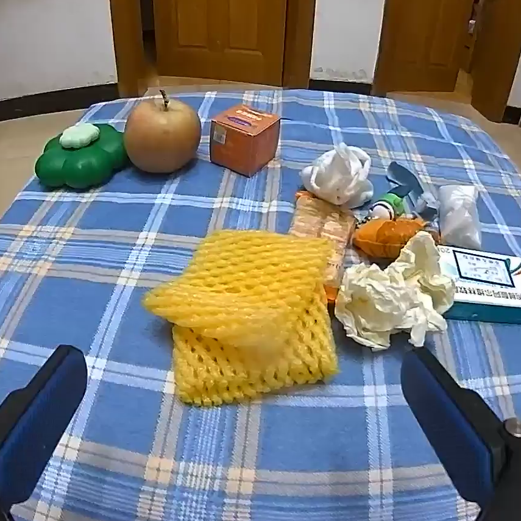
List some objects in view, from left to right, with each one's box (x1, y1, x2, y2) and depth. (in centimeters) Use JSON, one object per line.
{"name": "green flower-shaped container", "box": [35, 124, 129, 190], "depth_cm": 30.0}
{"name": "yellow foam net", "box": [143, 230, 337, 406], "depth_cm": 16.7}
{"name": "orange box", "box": [210, 104, 280, 176], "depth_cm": 30.0}
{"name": "orange snack packet", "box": [288, 190, 356, 303], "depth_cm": 25.4}
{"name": "crumpled white plastic bag", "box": [301, 144, 374, 208], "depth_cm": 26.1}
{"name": "crumpled white paper", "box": [335, 232, 455, 350], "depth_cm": 17.8}
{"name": "white plastic packet", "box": [439, 185, 481, 250], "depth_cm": 24.6}

